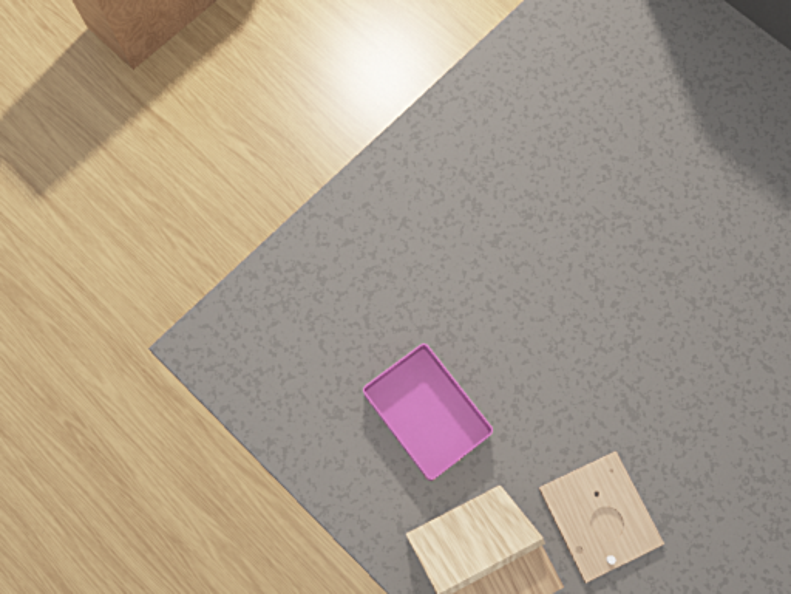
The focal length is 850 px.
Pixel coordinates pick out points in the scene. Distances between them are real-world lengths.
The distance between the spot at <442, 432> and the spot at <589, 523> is 21.3 cm.
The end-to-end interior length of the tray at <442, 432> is 14.1 cm.
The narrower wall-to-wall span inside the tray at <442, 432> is 9.9 cm.
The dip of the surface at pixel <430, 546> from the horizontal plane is 54 degrees.
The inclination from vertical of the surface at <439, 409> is 90 degrees.
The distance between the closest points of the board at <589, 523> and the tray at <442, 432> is 8.8 cm.
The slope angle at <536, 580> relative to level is 0 degrees.
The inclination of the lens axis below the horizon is 73 degrees.
